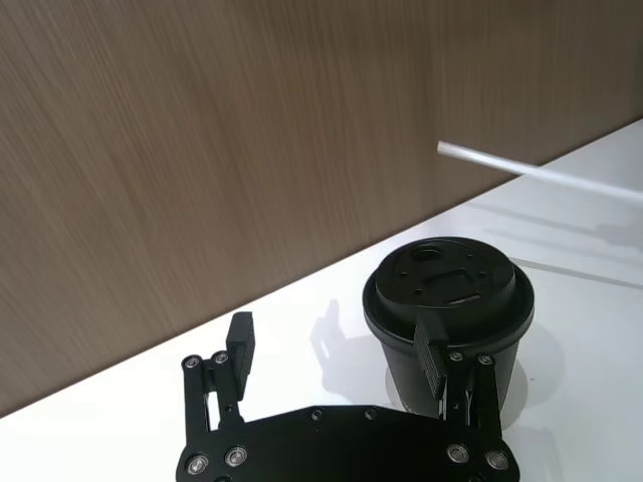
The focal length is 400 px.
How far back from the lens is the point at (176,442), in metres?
0.263 m
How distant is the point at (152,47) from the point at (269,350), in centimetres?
24.4 cm
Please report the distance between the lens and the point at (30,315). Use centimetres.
29.2 cm
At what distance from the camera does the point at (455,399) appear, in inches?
5.3 in
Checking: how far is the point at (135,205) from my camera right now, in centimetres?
30.4 cm
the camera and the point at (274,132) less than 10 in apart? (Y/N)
N
